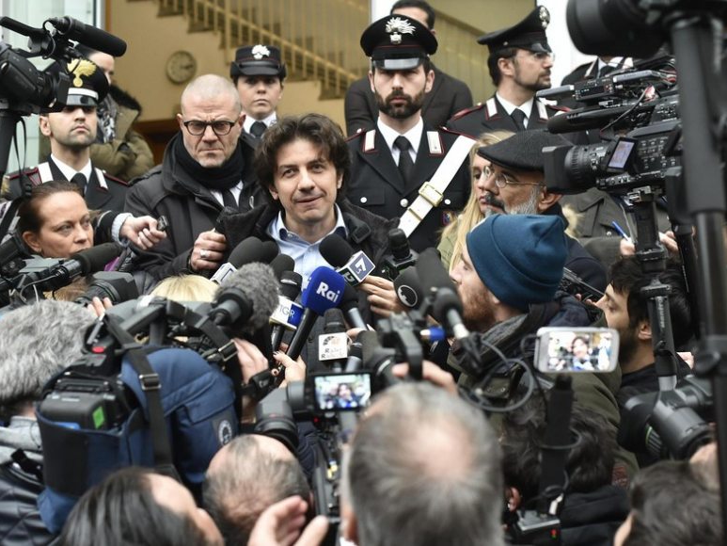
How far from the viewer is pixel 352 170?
251 inches

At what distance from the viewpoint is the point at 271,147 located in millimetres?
5236

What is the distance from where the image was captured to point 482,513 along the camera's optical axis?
225 centimetres

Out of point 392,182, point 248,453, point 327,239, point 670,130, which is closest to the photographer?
point 248,453

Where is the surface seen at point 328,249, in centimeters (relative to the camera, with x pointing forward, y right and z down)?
(466, -13, -9)

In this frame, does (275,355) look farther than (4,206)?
No

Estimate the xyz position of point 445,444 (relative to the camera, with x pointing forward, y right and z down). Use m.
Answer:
(2.28, 0.15, 0.31)

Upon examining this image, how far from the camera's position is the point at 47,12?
27.3ft

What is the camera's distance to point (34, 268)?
437cm

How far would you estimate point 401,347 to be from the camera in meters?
2.86

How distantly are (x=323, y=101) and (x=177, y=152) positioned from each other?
5706mm

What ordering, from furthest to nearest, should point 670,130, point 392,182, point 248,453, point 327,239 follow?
1. point 392,182
2. point 327,239
3. point 670,130
4. point 248,453

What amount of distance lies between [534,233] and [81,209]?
2331 mm

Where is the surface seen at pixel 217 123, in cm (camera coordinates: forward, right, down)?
(587, -68, -70)

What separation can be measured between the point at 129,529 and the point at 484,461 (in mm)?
829

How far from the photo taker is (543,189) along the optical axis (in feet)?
16.7

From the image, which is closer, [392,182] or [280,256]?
[280,256]

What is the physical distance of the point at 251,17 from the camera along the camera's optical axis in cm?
1176

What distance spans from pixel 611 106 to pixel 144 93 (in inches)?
327

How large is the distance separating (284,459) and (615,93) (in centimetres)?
187

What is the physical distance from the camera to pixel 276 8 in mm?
11652

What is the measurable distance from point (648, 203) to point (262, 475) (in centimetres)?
173

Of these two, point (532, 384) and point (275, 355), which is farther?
point (275, 355)
